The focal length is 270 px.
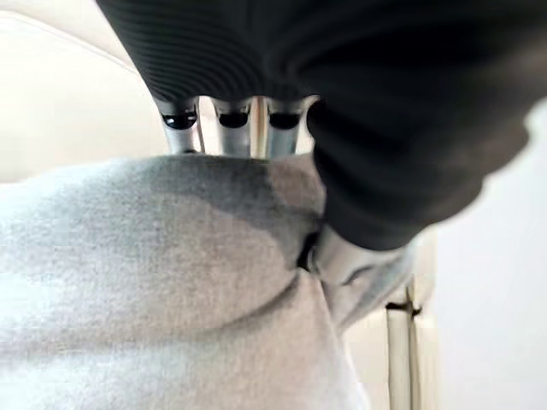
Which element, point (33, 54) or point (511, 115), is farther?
point (33, 54)

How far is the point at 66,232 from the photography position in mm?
93

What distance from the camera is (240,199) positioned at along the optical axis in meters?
0.106

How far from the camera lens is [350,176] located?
65mm

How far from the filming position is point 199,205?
10.3 cm

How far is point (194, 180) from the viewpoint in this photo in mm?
104

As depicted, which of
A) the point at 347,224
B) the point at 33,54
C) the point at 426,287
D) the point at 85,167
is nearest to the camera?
the point at 347,224

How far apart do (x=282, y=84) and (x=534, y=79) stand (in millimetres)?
52

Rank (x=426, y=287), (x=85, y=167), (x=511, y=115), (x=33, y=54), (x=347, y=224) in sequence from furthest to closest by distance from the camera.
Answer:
(x=426, y=287) > (x=33, y=54) > (x=85, y=167) > (x=347, y=224) > (x=511, y=115)

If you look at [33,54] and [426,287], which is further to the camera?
[426,287]

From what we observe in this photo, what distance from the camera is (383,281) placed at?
0.365 feet

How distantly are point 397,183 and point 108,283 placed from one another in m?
0.098

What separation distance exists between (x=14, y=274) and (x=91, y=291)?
0.025m

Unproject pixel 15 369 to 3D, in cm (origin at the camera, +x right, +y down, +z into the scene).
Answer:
(-8.4, 4.8, 8.4)

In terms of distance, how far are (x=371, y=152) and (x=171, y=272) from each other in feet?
0.263

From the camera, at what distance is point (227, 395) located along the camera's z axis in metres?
0.096

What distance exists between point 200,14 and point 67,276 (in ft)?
0.301

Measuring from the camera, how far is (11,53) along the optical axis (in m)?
0.271

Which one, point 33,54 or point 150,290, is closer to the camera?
point 150,290

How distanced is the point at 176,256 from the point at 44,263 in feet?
0.140

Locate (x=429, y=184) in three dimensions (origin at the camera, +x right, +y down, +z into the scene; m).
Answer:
(0.031, -0.007, 0.056)

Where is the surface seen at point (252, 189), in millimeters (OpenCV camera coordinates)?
(-11, -13, 107)

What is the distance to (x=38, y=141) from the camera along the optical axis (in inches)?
10.73
